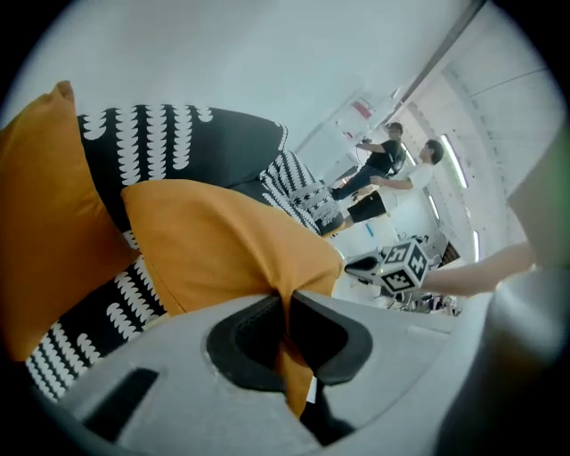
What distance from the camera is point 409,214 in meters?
2.927

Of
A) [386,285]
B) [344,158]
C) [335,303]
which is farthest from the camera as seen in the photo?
[344,158]

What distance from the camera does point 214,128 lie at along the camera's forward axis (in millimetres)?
311

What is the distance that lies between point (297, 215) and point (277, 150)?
14.87 inches

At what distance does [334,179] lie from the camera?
2.095 metres

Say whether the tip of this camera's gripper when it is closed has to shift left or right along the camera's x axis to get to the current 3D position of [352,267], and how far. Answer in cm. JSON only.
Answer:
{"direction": "right", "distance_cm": 17.2}

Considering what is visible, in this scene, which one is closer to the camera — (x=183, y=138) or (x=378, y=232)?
(x=183, y=138)

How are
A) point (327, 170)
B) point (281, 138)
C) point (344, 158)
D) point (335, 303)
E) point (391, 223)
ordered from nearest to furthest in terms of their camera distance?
1. point (335, 303)
2. point (281, 138)
3. point (327, 170)
4. point (344, 158)
5. point (391, 223)

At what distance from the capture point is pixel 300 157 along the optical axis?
1.119m

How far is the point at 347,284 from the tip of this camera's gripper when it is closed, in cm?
193.8

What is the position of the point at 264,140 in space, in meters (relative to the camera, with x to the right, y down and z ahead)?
(-0.096, -0.379, 0.538)

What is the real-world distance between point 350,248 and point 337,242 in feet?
1.322

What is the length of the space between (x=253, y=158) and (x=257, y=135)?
107 millimetres

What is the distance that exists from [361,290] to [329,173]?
1.939 meters

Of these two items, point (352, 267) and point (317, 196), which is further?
point (317, 196)

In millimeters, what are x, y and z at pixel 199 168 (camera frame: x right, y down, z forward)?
(-267, -176, 360)

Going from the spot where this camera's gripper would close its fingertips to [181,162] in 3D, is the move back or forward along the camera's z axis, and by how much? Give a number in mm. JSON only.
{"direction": "forward", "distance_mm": 179}

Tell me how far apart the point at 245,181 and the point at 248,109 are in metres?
0.327

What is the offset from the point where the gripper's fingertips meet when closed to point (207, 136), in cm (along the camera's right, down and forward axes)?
(-23.0, -30.4, 19.8)

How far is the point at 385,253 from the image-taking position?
27.5cm

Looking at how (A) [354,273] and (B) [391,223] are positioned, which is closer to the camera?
(A) [354,273]

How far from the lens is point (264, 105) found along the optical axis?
42.7 cm

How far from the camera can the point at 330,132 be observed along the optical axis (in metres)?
0.919

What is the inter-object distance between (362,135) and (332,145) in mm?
257

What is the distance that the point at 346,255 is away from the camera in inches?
78.11

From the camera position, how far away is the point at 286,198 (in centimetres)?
77.5

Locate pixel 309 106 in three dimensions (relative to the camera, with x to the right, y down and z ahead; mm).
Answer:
(135, -679, 614)
